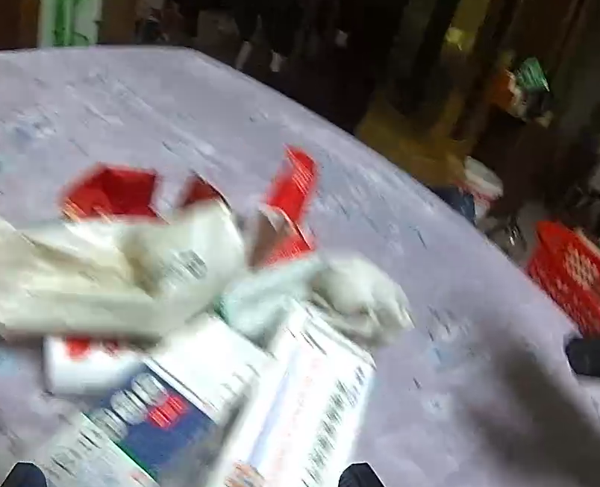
* **the point at (489, 10) distance to camera:** 180cm.
* **the point at (392, 368) distance from the point at (418, 255):** 15cm.
* **camera depth of the point at (442, 33):** 196cm.
* **nearer of the point at (418, 255) and the point at (135, 22):** The point at (418, 255).
* **proximity winner the point at (368, 484) vs the point at (108, 261):** The point at (368, 484).
* **camera depth of the point at (392, 368):** 26cm.
